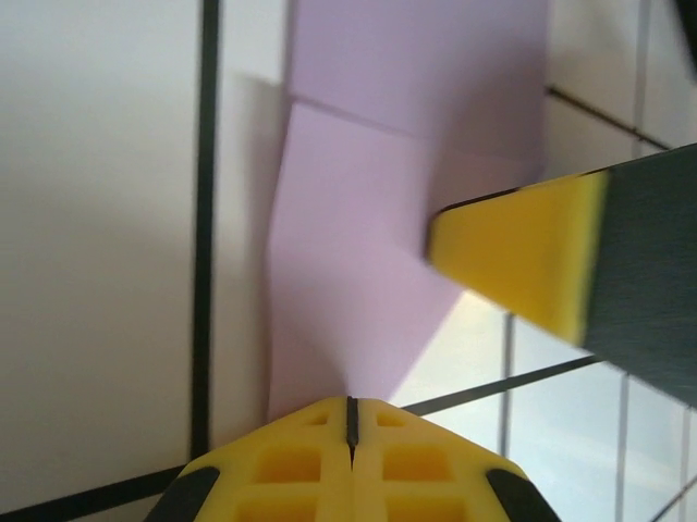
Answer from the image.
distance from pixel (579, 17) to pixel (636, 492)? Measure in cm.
22.4 cm
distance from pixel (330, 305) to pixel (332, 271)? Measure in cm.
0.8 cm
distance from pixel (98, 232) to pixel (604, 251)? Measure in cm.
9.1 cm
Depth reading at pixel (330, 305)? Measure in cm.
9.6 cm
